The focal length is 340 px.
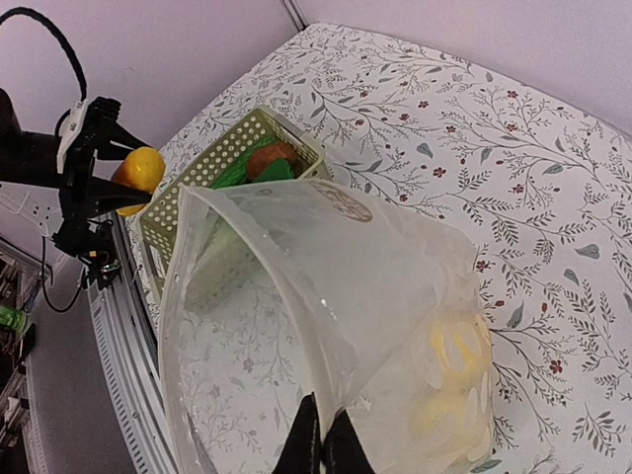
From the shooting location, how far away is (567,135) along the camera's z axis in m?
0.360

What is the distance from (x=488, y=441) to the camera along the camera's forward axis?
245 mm

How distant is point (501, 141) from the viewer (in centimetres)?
40.1

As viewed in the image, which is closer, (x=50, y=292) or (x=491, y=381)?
(x=491, y=381)

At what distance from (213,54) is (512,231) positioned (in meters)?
0.801

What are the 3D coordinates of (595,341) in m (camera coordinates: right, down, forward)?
(0.281, 0.107, 0.247)

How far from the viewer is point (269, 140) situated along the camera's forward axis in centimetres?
55.3

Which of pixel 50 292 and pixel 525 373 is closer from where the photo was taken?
pixel 525 373

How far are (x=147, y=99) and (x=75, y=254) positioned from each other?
0.419 m

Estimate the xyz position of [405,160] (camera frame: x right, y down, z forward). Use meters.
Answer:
(0.123, -0.105, 0.452)

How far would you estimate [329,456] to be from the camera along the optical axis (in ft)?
0.214

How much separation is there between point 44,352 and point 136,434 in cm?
46.2

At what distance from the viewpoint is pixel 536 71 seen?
0.401 metres

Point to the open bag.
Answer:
(296, 276)

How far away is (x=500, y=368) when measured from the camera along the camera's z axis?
28.2 centimetres

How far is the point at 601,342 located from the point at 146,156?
0.508 meters

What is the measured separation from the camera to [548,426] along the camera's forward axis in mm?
233

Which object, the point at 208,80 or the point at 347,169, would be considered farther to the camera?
the point at 208,80
